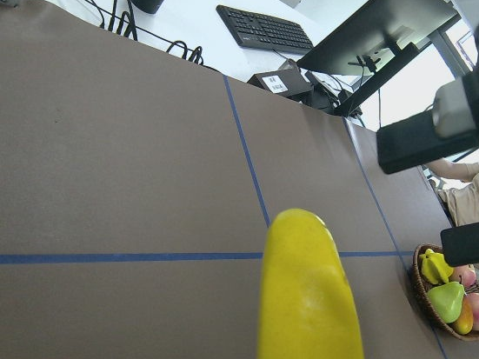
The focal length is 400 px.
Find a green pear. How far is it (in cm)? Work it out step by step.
Location: (447, 296)
Edges: (443, 285), (455, 319)
Size in the image = sqrt((455 - 443)**2 + (319 - 285)**2) = 36 px
Real size ~ 7.2 cm
Distance from the camera = focal length * real size / size in the image = 400 * 7.2 / 36 = 80.0 cm
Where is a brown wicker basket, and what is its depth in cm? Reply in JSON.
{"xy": [422, 286], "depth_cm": 85.0}
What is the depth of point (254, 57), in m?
1.167
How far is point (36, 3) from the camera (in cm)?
58.5
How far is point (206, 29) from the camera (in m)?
1.070
